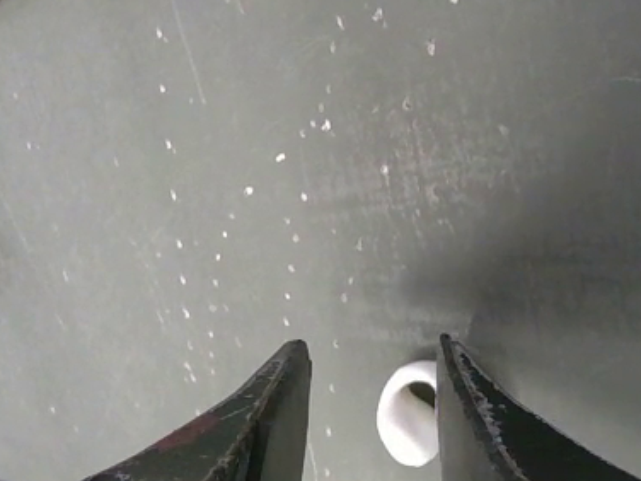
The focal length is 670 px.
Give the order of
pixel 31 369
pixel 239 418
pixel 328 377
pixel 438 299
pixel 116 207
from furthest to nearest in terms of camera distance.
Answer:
pixel 31 369
pixel 116 207
pixel 328 377
pixel 438 299
pixel 239 418

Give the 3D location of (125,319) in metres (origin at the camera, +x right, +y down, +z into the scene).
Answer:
(-0.067, 0.028, 0.237)

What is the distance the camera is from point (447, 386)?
11.6 centimetres

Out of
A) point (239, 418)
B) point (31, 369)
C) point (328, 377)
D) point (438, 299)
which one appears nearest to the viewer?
point (239, 418)

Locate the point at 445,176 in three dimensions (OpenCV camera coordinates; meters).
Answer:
(0.027, -0.014, 0.141)

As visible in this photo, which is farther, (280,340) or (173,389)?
(173,389)

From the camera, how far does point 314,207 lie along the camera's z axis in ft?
0.55

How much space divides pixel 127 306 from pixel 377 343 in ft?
0.34

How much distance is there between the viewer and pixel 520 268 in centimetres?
13.6

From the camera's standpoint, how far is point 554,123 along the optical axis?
12.3 cm

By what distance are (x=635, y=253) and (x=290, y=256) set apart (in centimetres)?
8.8

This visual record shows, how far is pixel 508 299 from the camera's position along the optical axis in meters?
0.14

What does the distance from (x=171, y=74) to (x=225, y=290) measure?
62 millimetres

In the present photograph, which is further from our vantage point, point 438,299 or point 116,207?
point 116,207

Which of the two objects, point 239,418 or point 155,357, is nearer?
point 239,418

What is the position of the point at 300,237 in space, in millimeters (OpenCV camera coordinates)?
(-5, -1, 173)

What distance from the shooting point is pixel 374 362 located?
0.17m

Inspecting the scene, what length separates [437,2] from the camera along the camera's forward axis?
13.0 cm

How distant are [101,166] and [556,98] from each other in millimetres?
147

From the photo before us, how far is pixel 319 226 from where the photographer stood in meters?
0.17

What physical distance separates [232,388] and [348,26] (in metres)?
0.12

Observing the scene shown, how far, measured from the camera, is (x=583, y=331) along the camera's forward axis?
132 mm

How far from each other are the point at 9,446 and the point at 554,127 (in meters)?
0.32
